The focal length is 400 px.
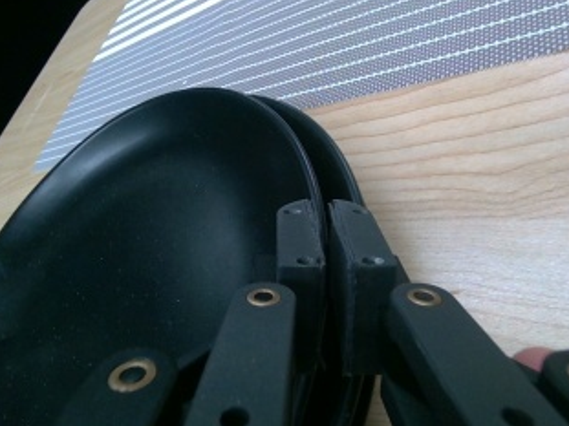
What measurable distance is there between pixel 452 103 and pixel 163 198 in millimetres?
143

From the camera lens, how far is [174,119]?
8.06 inches

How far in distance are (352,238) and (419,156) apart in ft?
0.303

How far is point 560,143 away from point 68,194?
9.45 inches

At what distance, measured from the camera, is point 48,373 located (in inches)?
7.49

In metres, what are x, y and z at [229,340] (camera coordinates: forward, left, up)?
(0.061, 0.008, -0.020)

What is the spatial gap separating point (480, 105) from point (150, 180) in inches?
6.35

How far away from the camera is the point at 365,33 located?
0.713 feet

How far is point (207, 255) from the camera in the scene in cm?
17.5

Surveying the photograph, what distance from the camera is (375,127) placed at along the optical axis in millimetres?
182

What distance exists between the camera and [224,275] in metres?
0.166

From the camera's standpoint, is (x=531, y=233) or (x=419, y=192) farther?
(x=419, y=192)

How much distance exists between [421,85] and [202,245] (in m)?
0.123

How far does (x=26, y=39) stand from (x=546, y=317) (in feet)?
4.807

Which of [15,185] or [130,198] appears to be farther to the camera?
[15,185]

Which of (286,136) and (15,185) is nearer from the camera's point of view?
(286,136)

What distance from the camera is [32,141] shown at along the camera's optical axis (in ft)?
1.473

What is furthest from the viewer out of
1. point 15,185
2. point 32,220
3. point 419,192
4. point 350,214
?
point 15,185

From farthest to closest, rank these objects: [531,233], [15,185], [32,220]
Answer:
1. [15,185]
2. [32,220]
3. [531,233]

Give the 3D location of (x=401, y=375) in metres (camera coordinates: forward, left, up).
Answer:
(0.071, -0.021, -0.029)

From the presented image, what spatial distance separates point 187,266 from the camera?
180 mm

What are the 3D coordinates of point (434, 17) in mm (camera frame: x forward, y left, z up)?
(194, -74, 97)

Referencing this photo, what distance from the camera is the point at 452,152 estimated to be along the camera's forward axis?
0.155 meters
